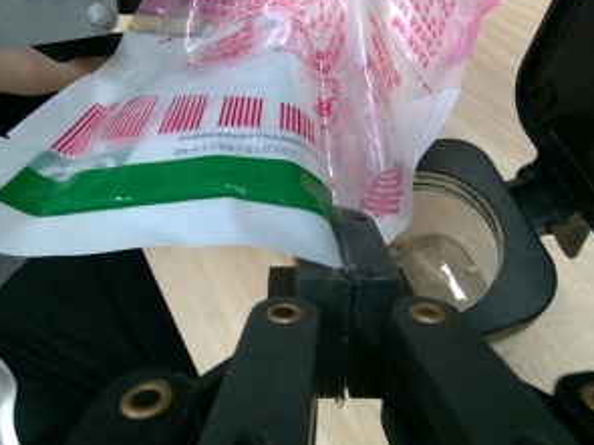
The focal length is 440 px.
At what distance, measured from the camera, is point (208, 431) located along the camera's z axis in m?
0.05

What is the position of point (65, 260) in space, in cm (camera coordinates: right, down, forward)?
(-21.6, 3.5, 40.4)

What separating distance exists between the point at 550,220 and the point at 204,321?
184 millimetres

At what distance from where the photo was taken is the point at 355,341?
0.265 ft

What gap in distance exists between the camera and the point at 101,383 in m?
0.34

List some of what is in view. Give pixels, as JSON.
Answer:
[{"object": "clear jar", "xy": [454, 246]}]

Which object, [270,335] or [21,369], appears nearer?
[270,335]

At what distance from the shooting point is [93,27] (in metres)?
0.12

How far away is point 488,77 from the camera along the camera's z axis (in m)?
0.27

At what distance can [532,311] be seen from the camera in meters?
0.13

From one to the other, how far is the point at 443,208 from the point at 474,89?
0.461 ft

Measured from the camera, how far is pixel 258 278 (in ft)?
0.84

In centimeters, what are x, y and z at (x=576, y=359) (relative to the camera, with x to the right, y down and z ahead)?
(12.3, 6.0, 19.4)

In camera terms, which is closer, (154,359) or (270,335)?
(270,335)

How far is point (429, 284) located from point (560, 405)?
0.553ft

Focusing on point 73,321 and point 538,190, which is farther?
point 73,321

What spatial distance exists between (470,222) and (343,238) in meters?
0.09

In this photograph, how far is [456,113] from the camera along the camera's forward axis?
0.27 meters
